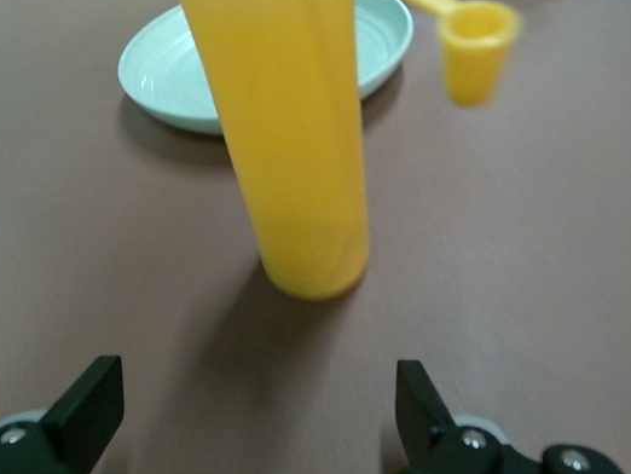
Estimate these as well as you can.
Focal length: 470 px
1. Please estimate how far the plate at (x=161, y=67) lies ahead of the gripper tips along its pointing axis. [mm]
~188 mm.
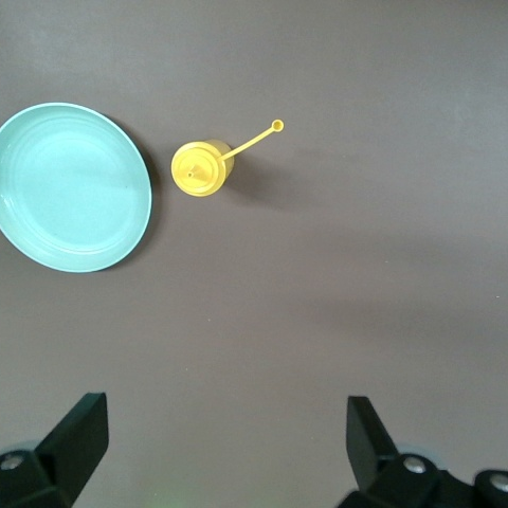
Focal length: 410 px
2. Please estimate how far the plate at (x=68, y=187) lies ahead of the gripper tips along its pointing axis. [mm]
~350 mm.
